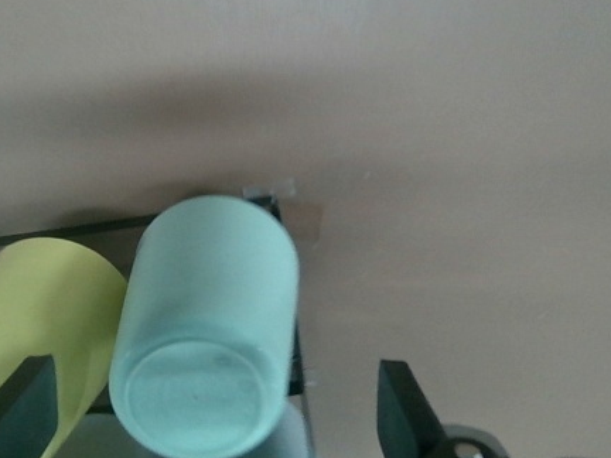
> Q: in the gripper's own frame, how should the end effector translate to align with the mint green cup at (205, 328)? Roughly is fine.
Left 5 mm and up 11 mm
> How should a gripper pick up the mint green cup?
Grip it gently around its sides.
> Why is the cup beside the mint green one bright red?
It isn't red; it's yellow-green.
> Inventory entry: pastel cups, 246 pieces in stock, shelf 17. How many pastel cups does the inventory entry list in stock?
The entry lists 246 pieces in stock.
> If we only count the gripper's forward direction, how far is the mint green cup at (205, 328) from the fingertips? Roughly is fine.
Around 6 mm
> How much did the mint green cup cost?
The photo can't tell us that.
